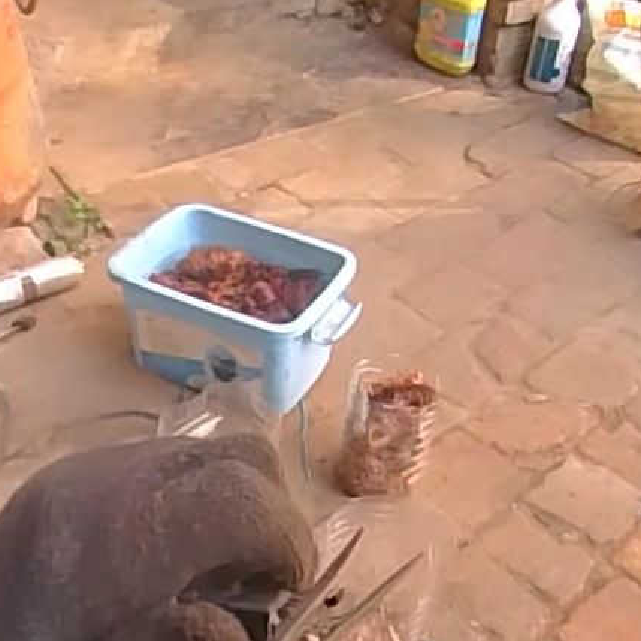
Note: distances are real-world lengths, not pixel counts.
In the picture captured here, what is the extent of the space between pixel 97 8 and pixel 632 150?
1086 mm

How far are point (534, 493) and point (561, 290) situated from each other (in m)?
0.39

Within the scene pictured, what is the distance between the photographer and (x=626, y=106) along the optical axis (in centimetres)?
160.4

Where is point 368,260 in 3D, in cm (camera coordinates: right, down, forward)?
(7.3, -9.2, 134.2)

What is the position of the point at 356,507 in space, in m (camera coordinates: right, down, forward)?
(0.032, 0.166, 0.792)

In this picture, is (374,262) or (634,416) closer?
(634,416)

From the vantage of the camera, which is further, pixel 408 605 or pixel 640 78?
pixel 640 78

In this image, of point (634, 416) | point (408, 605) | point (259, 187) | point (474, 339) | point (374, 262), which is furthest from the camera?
point (259, 187)

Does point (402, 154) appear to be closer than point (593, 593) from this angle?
No

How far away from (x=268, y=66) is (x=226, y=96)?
0.12 metres

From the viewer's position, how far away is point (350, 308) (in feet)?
3.45

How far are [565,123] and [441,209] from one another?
0.40 meters

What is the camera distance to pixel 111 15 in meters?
1.78

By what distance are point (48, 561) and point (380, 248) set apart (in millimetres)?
1165

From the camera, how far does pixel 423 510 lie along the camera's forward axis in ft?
3.18

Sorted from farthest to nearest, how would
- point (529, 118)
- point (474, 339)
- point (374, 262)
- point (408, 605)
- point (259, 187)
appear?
point (529, 118) > point (259, 187) > point (374, 262) > point (474, 339) > point (408, 605)

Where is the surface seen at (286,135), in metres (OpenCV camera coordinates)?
(-0.064, -0.348, 1.649)

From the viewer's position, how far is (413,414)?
923 mm

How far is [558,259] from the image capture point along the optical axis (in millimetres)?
1345

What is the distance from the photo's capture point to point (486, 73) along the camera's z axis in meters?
1.84

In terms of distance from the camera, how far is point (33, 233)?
4.411 ft

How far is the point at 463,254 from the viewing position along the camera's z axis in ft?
4.46

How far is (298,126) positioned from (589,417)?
2.751 ft
